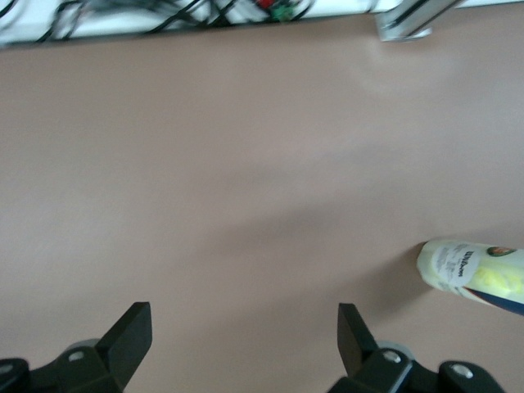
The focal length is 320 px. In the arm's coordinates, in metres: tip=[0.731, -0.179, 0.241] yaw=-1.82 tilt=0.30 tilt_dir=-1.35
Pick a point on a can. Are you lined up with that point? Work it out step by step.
Can: at (473, 273)
Going straight down, the gripper lands at: (205, 258)
Gap right in the picture: about 0.316 m
Gap up in the picture: about -0.022 m
Picture right, in the arm's axes = (cos(yaw), sin(yaw)) = (cos(-1.82), sin(-1.82)) = (-0.247, -0.969)
Picture up, in the arm's axes = (-sin(yaw), cos(yaw)) = (0.969, -0.247)
Move = gap right * picture right + gap up * picture up = 0.316 * (-0.247, -0.969) + (-0.022) * (0.969, -0.247) = (-0.099, -0.301) m
New position = tip + move = (0.731, -0.179) + (-0.099, -0.301) = (0.632, -0.480) m
Distance to move = sqrt((-0.099)^2 + (-0.301)^2) = 0.317 m
Lined up (within 0.02 m)? 0.317 >= 0.02, so no
